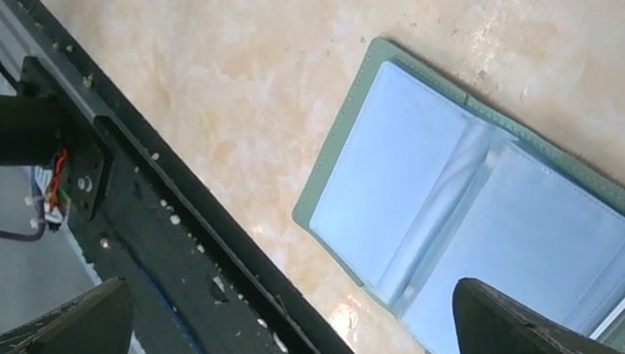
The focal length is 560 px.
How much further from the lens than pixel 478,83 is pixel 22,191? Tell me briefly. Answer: Estimated 37.1 centimeters.
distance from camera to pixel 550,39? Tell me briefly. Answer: Somewhere near 20.8 centimeters.
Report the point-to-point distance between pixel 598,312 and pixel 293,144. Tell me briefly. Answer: ~17.3 centimeters
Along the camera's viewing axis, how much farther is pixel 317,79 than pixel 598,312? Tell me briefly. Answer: Estimated 10.3 centimeters.
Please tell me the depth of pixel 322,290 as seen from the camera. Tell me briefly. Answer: Close to 29.4 centimeters.
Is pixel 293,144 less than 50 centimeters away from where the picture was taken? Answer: Yes
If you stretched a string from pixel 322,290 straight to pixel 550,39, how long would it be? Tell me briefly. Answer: Looks like 16.3 centimeters.
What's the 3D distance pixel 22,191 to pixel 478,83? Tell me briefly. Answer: Around 53.5 centimeters, point to point.
